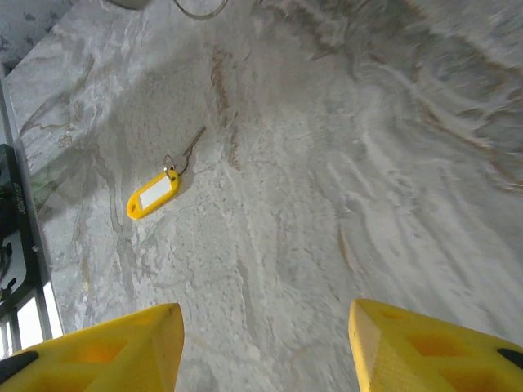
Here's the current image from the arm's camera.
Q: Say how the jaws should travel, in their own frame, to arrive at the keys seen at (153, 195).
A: left: 7.8 cm; down: 2.4 cm; forward: 13.6 cm
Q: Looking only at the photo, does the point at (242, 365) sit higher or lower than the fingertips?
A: lower
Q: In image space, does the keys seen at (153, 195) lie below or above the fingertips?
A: above
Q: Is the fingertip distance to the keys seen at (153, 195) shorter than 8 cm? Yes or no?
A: no
